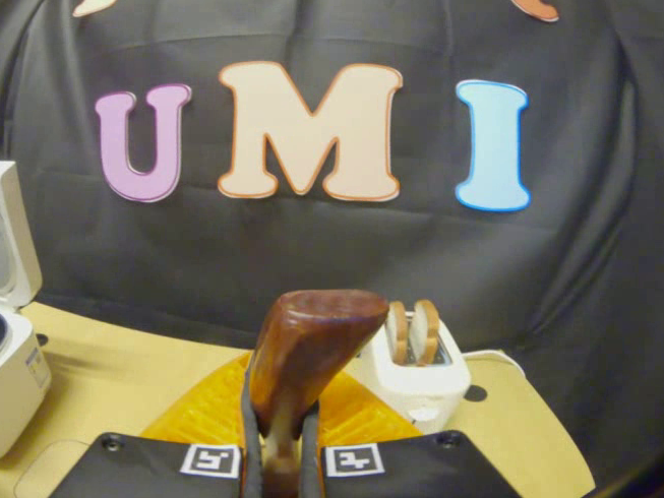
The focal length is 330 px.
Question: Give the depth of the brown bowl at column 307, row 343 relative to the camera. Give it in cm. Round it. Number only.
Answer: 8

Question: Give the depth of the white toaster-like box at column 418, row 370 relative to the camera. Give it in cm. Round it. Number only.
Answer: 36

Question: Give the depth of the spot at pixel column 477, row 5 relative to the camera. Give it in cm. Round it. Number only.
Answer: 50

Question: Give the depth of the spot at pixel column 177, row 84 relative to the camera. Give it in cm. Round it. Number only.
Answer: 57

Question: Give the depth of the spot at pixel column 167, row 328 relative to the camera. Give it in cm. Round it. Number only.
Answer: 74

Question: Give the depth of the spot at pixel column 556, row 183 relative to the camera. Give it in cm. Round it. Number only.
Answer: 59

